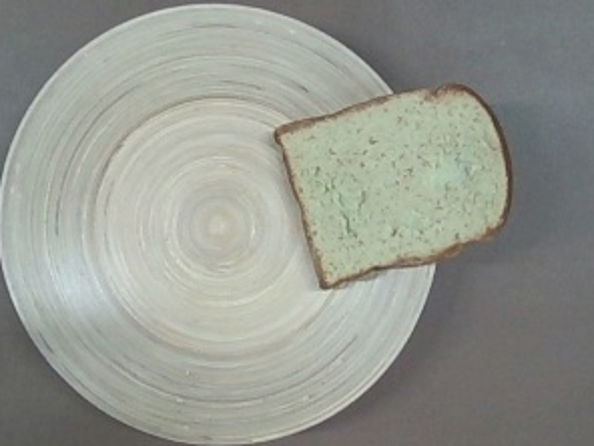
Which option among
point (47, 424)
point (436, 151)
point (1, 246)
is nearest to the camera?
point (436, 151)

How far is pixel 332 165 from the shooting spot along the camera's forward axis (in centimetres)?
52.2

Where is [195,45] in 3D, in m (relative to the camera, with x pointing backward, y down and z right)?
(-0.533, -0.120, -0.069)

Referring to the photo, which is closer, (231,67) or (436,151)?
(436,151)

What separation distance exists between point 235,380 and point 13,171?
0.212 m

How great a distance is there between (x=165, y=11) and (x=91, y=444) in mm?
323

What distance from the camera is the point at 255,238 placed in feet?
1.839

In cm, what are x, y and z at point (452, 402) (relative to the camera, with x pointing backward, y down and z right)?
(-57.0, 13.3, 11.5)

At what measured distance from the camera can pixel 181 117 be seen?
21.77 inches

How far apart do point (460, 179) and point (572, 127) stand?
0.393 feet

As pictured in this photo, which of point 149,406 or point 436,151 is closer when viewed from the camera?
point 436,151

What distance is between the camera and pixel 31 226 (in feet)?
1.786

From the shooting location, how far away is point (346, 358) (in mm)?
539

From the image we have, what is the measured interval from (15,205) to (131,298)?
10.3 cm

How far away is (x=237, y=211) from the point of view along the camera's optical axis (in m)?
0.560

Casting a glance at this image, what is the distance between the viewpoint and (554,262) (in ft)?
1.839

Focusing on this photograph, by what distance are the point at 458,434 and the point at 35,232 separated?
1.118ft

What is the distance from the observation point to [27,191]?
1.773 feet

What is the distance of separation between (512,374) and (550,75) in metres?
0.216

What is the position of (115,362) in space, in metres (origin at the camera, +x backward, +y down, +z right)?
(-0.553, 0.100, -0.131)

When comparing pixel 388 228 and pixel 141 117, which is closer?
pixel 388 228

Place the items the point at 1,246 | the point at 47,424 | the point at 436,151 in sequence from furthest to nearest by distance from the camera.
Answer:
the point at 47,424
the point at 1,246
the point at 436,151

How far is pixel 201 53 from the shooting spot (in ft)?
1.755
